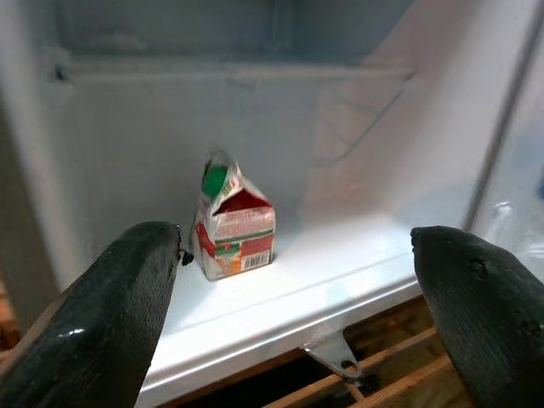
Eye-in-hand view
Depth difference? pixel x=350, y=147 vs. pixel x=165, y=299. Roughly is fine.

406 mm

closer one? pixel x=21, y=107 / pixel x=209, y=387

pixel x=21, y=107

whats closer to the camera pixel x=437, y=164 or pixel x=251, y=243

pixel x=251, y=243

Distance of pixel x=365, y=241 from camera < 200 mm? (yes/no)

no

